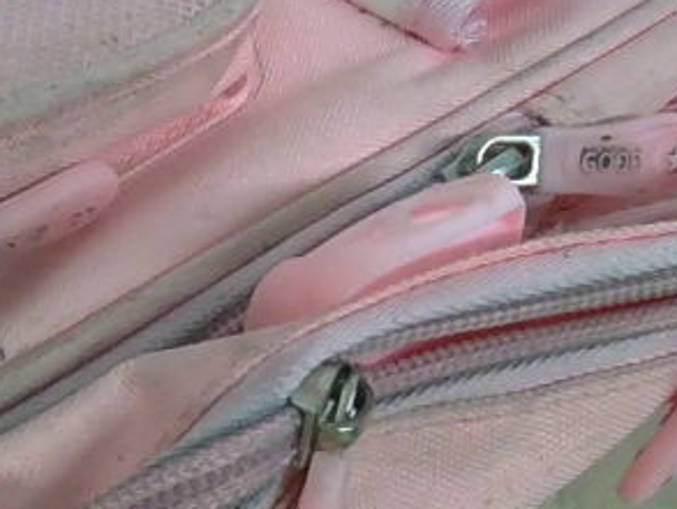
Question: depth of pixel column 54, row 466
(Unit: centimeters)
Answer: ~9.4 cm.

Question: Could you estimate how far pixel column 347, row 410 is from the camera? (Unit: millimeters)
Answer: ~94 mm.

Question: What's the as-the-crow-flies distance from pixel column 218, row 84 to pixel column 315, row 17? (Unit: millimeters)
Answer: ~28 mm.

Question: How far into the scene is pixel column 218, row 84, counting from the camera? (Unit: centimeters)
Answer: ~13.4 cm.

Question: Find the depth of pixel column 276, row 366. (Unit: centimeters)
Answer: ~9.4 cm.

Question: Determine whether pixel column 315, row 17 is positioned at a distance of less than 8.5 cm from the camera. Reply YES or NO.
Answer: NO.

